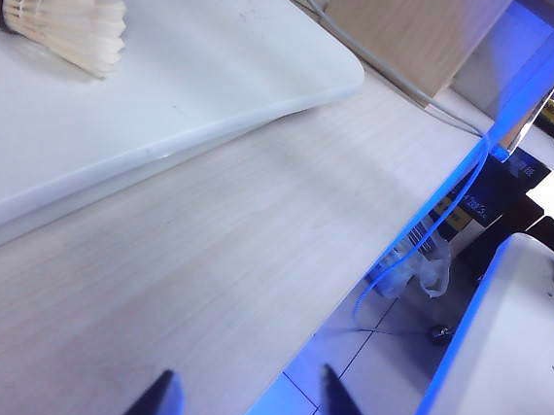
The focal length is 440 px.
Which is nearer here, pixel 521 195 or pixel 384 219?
pixel 384 219

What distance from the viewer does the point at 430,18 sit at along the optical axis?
1.853ft

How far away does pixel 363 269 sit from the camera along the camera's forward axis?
368 mm

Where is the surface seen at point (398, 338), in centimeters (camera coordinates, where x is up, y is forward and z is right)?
(-39.3, 131.6, 36.2)

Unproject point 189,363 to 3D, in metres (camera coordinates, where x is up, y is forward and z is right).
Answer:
(-0.091, 0.263, -0.051)

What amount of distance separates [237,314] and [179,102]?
0.506 ft

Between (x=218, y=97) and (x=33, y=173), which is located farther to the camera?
(x=218, y=97)

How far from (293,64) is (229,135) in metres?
0.105

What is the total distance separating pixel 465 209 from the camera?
1465 mm

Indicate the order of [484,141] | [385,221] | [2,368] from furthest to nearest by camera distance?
[484,141]
[385,221]
[2,368]

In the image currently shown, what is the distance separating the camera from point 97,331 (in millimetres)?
254

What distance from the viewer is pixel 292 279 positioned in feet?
1.089

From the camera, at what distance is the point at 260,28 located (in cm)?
43.8

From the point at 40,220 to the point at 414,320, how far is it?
4.280 feet

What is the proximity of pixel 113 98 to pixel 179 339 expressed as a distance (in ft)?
0.526

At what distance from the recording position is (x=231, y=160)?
0.389 m

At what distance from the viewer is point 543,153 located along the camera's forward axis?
131.9cm

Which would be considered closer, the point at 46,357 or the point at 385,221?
the point at 46,357

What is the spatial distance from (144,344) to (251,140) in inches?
8.62

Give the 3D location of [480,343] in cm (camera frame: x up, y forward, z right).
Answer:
(-11.0, 35.4, 16.5)

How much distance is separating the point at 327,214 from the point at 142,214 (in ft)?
0.525

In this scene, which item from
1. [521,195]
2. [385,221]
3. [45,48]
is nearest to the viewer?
[45,48]

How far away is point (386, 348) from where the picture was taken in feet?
4.183
